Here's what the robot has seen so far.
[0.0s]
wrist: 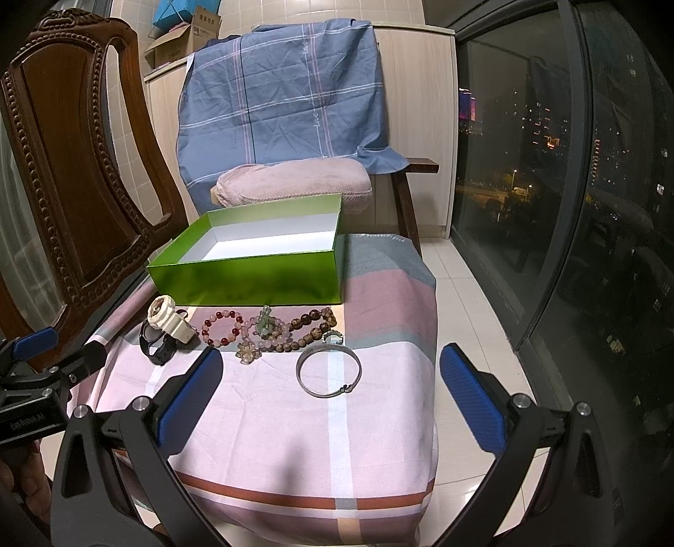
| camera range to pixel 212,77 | 83 cm |
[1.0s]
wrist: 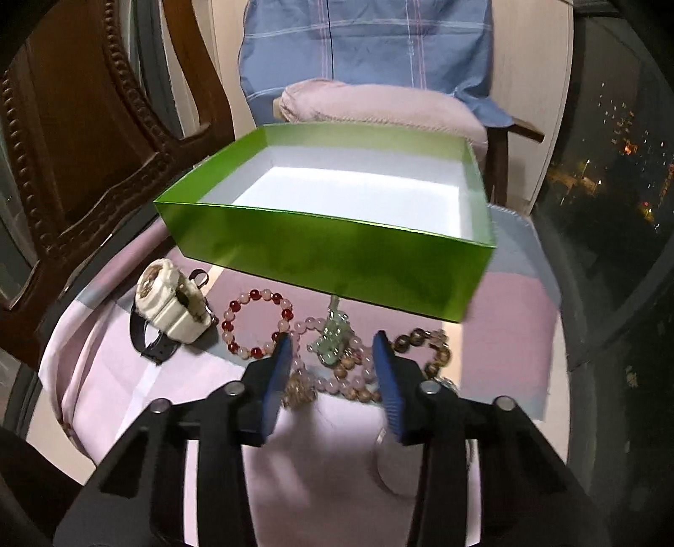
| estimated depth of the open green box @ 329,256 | 17 cm |
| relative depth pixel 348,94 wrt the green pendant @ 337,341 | 24 cm |
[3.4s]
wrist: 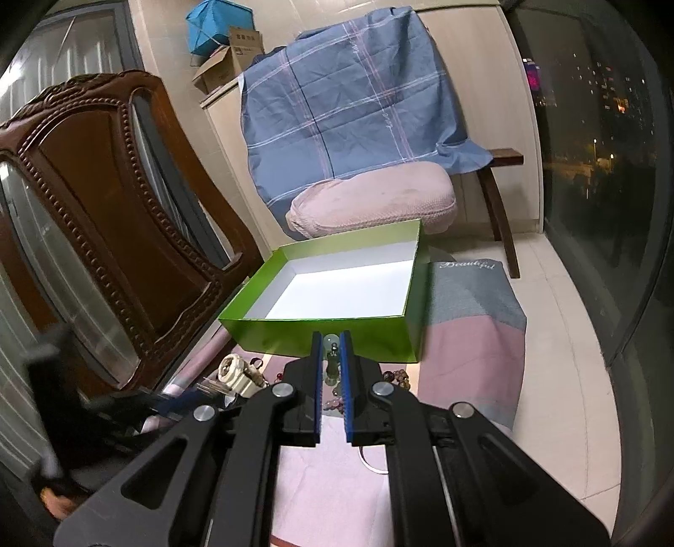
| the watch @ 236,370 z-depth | 27 cm |
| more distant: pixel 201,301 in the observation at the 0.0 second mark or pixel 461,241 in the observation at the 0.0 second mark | pixel 461,241 in the observation at the 0.0 second mark |
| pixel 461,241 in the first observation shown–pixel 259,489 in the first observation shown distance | 127 cm |
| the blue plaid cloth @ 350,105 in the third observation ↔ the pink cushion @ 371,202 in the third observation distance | 68 cm |
